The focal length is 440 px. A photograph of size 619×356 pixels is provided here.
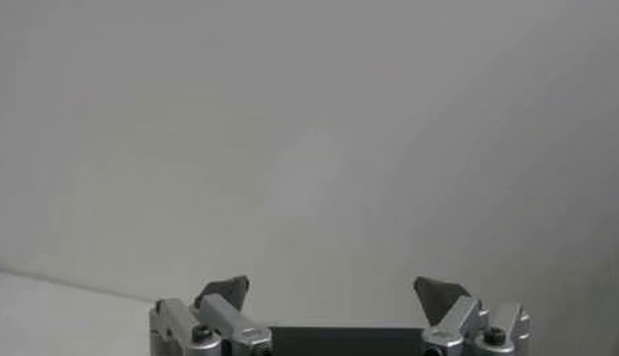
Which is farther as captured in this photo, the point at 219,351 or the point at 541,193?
the point at 541,193

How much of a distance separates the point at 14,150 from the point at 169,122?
221 mm

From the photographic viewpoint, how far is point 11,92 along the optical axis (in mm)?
589

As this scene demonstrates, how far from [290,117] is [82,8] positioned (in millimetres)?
303

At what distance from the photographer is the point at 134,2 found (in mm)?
565

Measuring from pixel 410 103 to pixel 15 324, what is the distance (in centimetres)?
53.8

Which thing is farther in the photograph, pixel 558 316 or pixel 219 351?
pixel 558 316

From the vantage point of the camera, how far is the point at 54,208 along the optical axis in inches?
23.92

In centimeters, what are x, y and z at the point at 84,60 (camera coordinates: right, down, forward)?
(-29.5, -15.4, 57.8)

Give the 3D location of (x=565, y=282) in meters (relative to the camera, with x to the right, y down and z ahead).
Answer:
(0.340, 0.139, 0.579)

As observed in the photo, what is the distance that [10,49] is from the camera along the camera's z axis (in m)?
0.581

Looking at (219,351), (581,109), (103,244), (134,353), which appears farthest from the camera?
(103,244)

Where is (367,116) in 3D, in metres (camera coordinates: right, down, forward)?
(0.074, -0.078, 0.562)

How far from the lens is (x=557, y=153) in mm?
552

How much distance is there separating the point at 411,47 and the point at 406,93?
0.183 ft

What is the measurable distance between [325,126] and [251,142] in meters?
0.099

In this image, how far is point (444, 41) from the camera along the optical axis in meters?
0.541

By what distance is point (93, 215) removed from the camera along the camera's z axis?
1.987 feet

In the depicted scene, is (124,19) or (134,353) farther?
(124,19)

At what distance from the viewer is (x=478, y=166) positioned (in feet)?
1.844

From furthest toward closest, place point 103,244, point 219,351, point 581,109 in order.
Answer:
point 103,244 > point 581,109 > point 219,351

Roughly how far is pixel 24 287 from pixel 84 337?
15.3cm

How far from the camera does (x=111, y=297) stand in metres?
0.606
